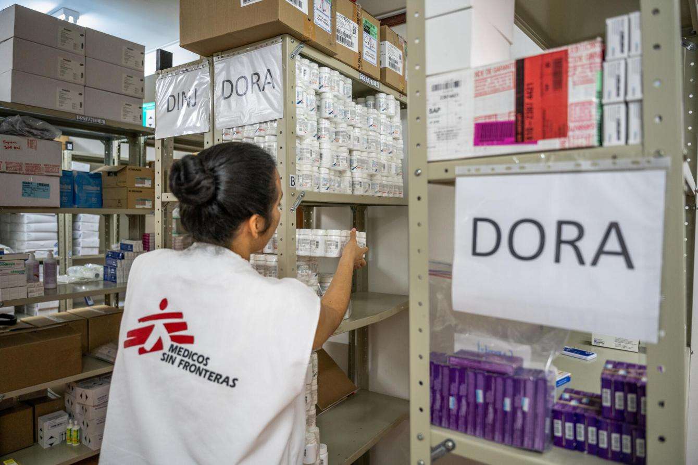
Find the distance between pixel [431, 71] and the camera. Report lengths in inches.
35.7 in.

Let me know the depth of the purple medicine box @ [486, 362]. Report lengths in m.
Depth: 0.865 m.

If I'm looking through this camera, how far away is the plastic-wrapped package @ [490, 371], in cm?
Around 85.8 cm.

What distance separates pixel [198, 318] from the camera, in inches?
Pixel [198, 318] sits about 42.7 in away.

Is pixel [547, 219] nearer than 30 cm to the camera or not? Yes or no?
No.

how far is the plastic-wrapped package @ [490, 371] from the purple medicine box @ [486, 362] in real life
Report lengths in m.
Best guess: 0.017 m.

